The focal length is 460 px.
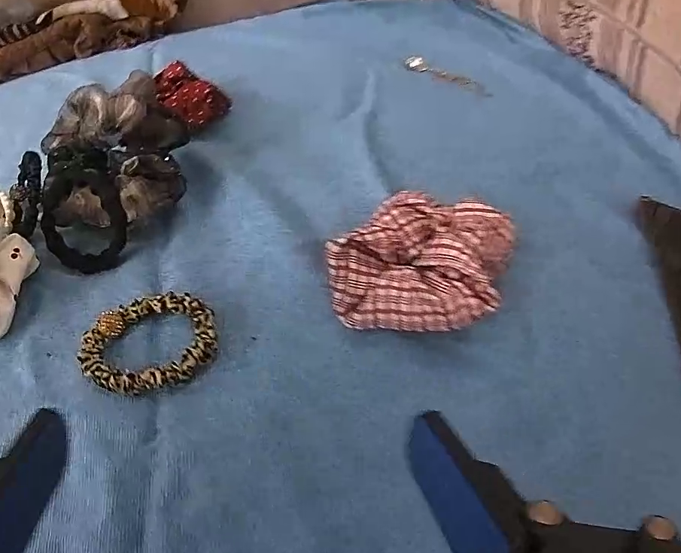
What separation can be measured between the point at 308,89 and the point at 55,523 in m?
0.349

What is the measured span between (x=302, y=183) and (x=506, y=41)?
1.223 ft

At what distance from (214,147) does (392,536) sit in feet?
0.858

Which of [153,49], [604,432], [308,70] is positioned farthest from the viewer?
[153,49]

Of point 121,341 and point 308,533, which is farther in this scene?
point 121,341

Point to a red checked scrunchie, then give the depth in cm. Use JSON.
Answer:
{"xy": [419, 259], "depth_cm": 20.0}

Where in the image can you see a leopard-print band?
[148,345]

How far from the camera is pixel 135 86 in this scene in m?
0.225

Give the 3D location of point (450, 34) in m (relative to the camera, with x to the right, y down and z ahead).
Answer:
(0.140, -0.273, 0.473)

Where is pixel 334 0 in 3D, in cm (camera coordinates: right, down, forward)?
(1.0, -37.6, 55.5)

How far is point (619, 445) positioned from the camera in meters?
0.167

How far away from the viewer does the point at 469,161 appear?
29.8 cm

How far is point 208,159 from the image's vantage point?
29.1 cm

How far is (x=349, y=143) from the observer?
12.03 inches

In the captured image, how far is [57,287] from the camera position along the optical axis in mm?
214

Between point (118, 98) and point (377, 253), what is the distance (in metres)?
0.168

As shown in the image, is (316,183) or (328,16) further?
(328,16)

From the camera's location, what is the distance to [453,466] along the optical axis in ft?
0.293

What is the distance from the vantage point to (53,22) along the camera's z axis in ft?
1.362
